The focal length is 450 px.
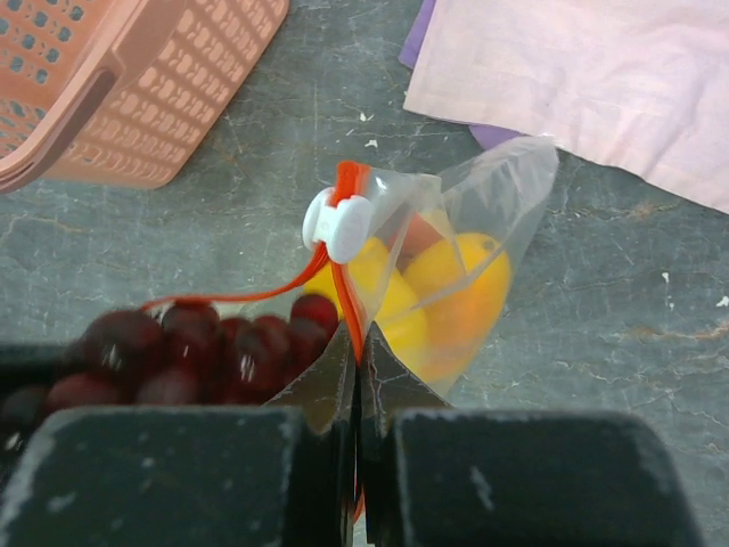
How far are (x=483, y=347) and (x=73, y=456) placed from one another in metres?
0.375

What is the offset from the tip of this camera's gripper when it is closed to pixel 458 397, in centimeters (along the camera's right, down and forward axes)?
(8.3, 8.9, 23.5)

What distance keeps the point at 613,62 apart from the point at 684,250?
0.161 metres

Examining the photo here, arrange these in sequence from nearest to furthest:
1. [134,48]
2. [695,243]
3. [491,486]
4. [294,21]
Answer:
[491,486], [134,48], [695,243], [294,21]

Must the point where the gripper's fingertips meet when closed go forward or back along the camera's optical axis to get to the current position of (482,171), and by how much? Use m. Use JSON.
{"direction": "forward", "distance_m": 0.225}

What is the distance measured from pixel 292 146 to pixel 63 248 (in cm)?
25.4

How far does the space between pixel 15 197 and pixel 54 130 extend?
10.43 inches

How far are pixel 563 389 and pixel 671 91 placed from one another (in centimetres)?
25.0

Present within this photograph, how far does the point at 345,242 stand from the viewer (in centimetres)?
10.8

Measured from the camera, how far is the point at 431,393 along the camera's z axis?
0.086m

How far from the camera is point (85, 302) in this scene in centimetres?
43.6

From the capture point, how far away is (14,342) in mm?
451

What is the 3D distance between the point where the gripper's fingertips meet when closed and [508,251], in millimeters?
260

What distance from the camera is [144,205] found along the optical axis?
424 millimetres

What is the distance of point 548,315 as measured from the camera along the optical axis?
37.2 cm

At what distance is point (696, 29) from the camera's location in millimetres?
332

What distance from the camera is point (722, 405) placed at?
1.163ft

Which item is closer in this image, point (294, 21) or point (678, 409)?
point (678, 409)

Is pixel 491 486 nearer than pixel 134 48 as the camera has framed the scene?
Yes

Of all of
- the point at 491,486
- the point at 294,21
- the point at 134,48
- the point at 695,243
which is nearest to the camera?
the point at 491,486

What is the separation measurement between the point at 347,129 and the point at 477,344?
0.218 m

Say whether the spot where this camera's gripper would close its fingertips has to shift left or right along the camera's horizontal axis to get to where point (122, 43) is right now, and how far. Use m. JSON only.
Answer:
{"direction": "left", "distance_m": 0.133}

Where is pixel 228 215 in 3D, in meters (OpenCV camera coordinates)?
(-0.126, -0.055, 0.412)

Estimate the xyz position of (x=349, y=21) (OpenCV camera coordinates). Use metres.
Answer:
(-0.013, -0.225, 0.391)

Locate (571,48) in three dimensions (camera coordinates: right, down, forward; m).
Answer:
(0.166, -0.182, 0.353)

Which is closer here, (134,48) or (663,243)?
(134,48)

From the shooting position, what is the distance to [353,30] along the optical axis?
0.391 metres
